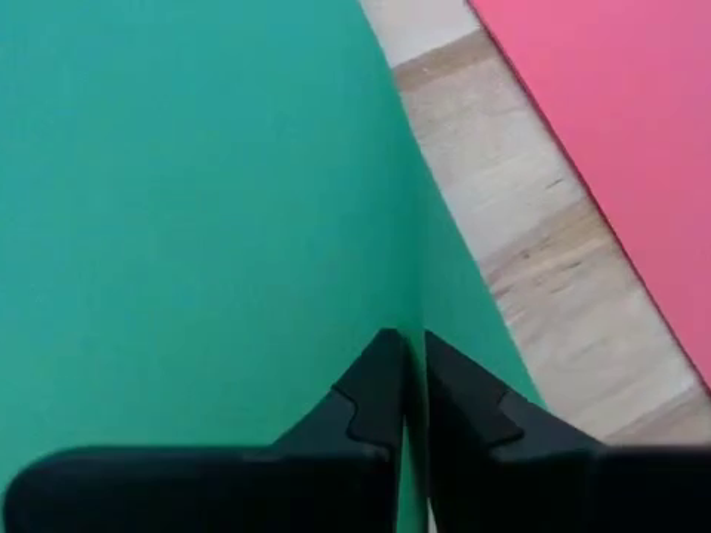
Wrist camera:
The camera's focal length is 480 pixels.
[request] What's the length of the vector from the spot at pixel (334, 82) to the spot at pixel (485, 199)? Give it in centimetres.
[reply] 6.0cm
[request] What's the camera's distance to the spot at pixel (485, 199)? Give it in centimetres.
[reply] 14.8cm
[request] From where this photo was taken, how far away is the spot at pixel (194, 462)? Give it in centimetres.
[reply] 3.4cm
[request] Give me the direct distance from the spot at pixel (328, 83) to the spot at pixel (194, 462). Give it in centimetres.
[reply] 13.7cm
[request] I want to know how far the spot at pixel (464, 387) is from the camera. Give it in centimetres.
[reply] 7.4cm
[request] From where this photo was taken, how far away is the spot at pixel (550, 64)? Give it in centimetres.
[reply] 15.6cm
